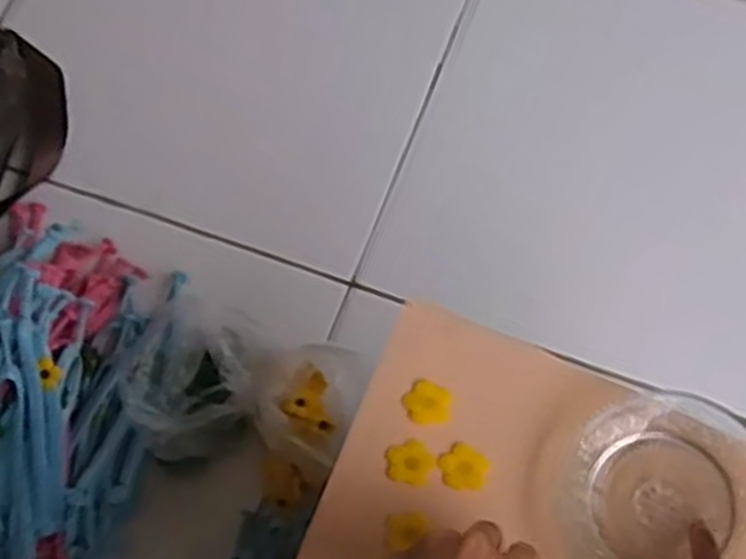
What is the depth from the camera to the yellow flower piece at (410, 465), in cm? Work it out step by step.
Edges: (385, 462), (436, 462)
Actual size parallel to the image plane ≈ 2.7 cm
Apparent size = 436 - 385 = 51 px
Focal length ≈ 930 px
Distance = focal length * actual size / apparent size = 930 * 2.7 / 51 = 49.2 cm
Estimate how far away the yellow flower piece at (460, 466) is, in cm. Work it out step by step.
Edges: (437, 466), (489, 466)
Actual size parallel to the image plane ≈ 2.8 cm
Apparent size = 489 - 437 = 52 px
Distance = focal length * actual size / apparent size = 930 * 2.8 / 52 = 50.1 cm
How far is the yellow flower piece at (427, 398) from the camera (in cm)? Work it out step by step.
Edges: (401, 400), (452, 400)
Actual size parallel to the image plane ≈ 2.8 cm
Apparent size = 452 - 401 = 51 px
Distance = focal length * actual size / apparent size = 930 * 2.8 / 51 = 51.1 cm
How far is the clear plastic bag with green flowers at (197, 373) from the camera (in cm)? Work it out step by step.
Edges: (239, 330), (156, 457)
Actual size parallel to the image plane ≈ 11.5 cm
Apparent size = sqrt((239 - 156)^2 + (457 - 330)^2) = 152 px
Distance = focal length * actual size / apparent size = 930 * 11.5 / 152 = 70.4 cm
